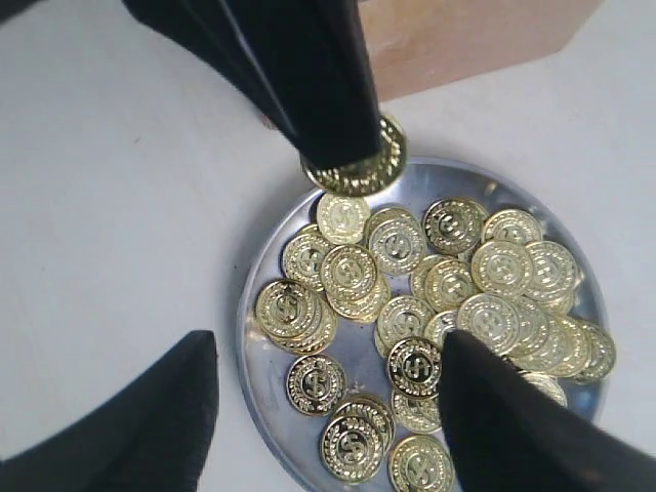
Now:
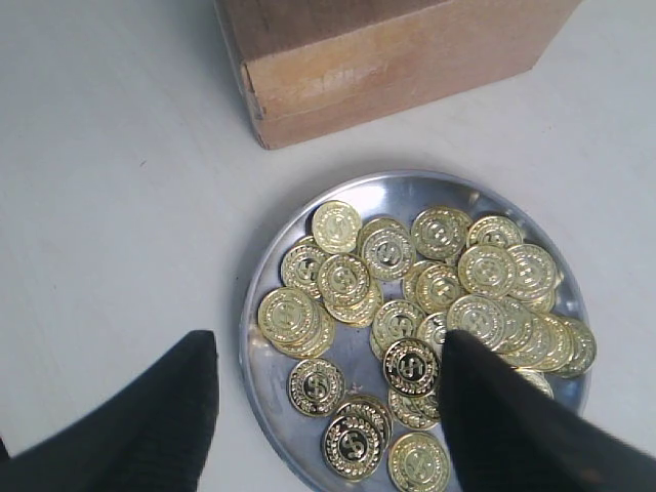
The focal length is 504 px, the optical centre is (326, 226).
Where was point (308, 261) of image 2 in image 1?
[311, 252]
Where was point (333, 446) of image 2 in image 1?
[331, 447]
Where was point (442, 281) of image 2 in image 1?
[453, 277]
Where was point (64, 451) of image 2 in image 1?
on the gripper
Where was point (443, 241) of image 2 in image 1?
[456, 235]
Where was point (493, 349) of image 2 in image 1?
[505, 351]
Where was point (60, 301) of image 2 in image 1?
[49, 284]
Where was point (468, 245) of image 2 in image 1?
[484, 240]
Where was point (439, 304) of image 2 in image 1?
[449, 302]
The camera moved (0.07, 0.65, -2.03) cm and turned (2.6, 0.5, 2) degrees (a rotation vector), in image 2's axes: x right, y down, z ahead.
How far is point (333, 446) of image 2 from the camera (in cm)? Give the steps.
Match in image 1: (331, 447)
Lens distortion: small
Without the rotation = (331, 447) rotated by (-2.6, -0.5, -2) degrees = (335, 475)
Parallax in y = 475 - 446 = 29 px
Pixels from centre = 475 - 226 = 249 px
Depth = (focal length * move down - pixels from centre * move ahead) / parallax = (504 * 0.65 - 249 * (-2.03)) / 29 = (327.6 - (-505.47)) / 29 = 833.07 / 29 = 28.7 cm
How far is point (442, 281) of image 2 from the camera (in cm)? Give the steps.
Match in image 1: (453, 277)
Lens distortion: small
Without the rotation = (453, 277) rotated by (-2.6, -0.5, -2) degrees = (451, 296)
Parallax in y = 296 - 281 = 15 px
Pixels from centre = 296 - 226 = 70 px
Depth = (focal length * move down - pixels from centre * move ahead) / parallax = (504 * 0.65 - 70 * (-2.03)) / 15 = (327.6 - (-142.1)) / 15 = 469.7 / 15 = 31.3 cm
